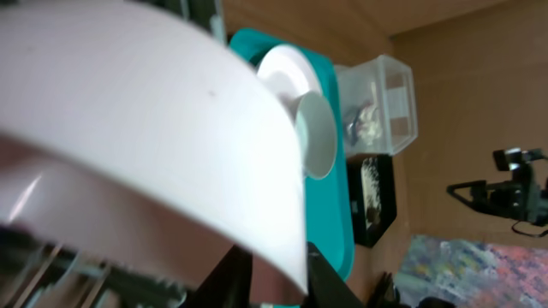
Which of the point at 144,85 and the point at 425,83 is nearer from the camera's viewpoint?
the point at 144,85

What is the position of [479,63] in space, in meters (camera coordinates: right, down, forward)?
(0.683, -0.306, 0.920)

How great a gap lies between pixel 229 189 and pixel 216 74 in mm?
34

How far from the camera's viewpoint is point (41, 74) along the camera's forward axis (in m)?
0.060

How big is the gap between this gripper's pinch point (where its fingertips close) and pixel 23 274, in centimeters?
17.0

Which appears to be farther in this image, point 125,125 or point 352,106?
point 352,106

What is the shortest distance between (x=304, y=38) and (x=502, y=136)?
2.724ft

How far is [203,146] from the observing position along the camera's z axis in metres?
0.070

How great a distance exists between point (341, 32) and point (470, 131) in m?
0.656

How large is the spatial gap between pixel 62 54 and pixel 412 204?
4.022 ft

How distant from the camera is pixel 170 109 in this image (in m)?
0.068

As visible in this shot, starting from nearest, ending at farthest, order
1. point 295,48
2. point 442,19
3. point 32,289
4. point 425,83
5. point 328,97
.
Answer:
point 32,289
point 295,48
point 328,97
point 442,19
point 425,83

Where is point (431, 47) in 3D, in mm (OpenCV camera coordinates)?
(566, -390, 999)

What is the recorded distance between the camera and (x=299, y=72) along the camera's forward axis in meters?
0.425

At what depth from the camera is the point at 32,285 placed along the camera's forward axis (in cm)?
16.9

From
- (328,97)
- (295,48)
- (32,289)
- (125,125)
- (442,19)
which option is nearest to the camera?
(125,125)

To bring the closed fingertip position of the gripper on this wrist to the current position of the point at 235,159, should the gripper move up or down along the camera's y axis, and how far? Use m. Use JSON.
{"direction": "up", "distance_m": 0.033}

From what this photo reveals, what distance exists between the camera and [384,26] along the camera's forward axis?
0.940 metres

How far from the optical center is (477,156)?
0.958m

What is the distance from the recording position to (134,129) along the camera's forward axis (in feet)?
0.204

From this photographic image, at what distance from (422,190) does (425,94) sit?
368mm

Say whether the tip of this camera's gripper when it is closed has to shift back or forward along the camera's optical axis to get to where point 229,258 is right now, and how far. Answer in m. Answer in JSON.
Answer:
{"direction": "back", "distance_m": 0.017}

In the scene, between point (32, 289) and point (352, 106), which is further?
point (352, 106)

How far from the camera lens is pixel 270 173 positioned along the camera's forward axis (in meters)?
0.083

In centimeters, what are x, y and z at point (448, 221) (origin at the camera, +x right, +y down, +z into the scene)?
(65.5, 25.0, 104.2)

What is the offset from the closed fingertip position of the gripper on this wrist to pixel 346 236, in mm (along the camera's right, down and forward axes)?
(144, 129, 460)

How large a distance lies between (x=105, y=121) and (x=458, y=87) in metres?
1.156
